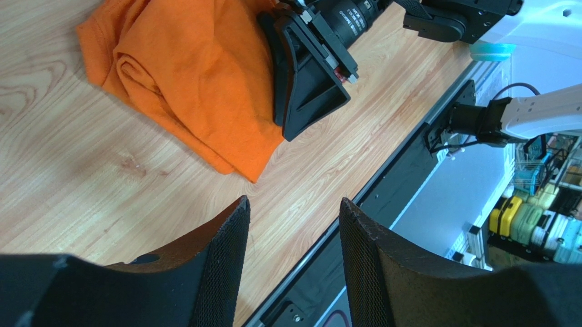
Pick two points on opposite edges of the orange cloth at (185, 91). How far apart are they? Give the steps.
Real size ≈ 15.7 cm
Edge pixels: (107, 91), (272, 91)
Apparent size = 272 - 107 = 165 px
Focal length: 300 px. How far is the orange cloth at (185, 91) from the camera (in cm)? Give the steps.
Depth = focal length * real size / apparent size = 300 * 15.7 / 165 = 28.5 cm
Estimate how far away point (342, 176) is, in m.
0.485
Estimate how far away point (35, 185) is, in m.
0.244
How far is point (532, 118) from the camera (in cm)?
45.4
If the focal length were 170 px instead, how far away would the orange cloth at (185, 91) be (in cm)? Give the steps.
Depth = focal length * real size / apparent size = 170 * 15.7 / 165 = 16.2 cm
